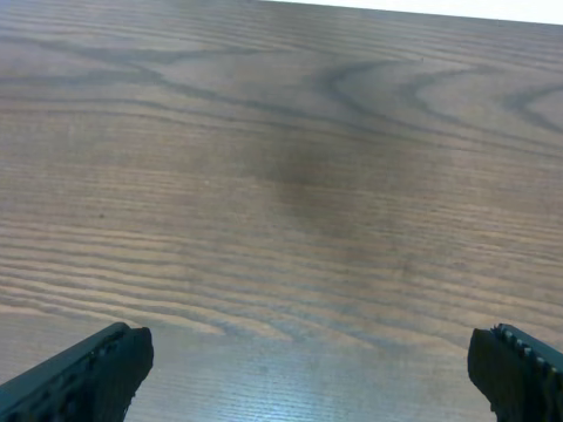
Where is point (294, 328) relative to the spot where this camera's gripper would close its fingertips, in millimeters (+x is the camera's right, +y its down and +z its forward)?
(5, 68, 235)

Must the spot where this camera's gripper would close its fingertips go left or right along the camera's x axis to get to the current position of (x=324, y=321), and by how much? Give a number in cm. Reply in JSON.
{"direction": "right", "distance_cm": 3.0}

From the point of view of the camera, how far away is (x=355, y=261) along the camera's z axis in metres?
0.340

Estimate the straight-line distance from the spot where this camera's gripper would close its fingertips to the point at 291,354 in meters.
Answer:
0.246

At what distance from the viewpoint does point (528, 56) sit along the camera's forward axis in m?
0.380

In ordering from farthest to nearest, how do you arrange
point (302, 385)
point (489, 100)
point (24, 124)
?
1. point (24, 124)
2. point (489, 100)
3. point (302, 385)

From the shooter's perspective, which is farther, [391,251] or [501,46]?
[501,46]

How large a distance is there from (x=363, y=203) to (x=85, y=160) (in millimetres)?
275

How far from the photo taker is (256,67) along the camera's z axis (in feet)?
1.319

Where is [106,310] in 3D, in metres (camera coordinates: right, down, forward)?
(-0.154, 0.088, 0.349)

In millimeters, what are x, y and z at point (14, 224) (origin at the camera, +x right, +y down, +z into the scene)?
(-250, 13, 378)

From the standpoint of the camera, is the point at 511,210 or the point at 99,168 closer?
the point at 511,210

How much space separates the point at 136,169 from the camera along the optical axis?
0.382m

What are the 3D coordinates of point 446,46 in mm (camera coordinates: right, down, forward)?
(176, -176, 391)

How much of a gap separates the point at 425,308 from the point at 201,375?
200 millimetres

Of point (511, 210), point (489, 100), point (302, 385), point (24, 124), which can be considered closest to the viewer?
point (302, 385)

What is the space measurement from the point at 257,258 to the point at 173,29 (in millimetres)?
268

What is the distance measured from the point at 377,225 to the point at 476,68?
0.203 m

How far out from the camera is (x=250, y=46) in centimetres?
40.9

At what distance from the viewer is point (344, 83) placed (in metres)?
0.389

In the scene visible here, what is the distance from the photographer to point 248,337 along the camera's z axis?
331 millimetres

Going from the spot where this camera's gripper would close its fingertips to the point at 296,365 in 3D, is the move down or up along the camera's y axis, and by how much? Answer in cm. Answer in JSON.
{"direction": "down", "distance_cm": 9.7}

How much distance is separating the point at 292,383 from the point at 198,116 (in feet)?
0.878

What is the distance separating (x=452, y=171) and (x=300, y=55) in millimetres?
197

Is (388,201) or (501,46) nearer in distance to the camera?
(388,201)

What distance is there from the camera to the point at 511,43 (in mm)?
385

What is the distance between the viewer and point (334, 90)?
0.388 meters
